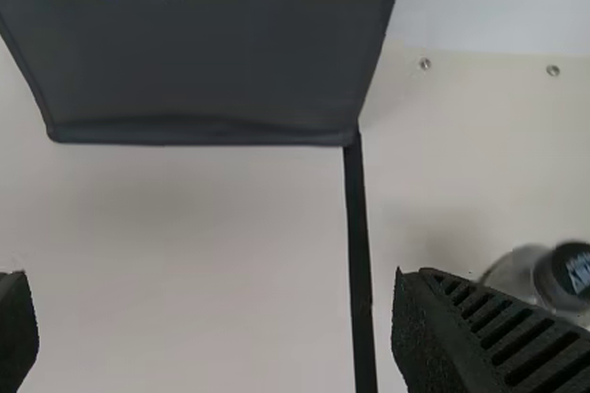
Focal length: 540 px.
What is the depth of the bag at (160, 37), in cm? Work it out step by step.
Actual size: about 29.0 cm
Opposite edges: (2, 37), (384, 37)
Size in pixels = 384 - 2 = 382 px
Distance = focal length * actual size / size in pixels = 540 * 29.0 / 382 = 41.0 cm
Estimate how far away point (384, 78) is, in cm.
56.3
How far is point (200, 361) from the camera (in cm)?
43.4
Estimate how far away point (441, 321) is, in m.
0.095
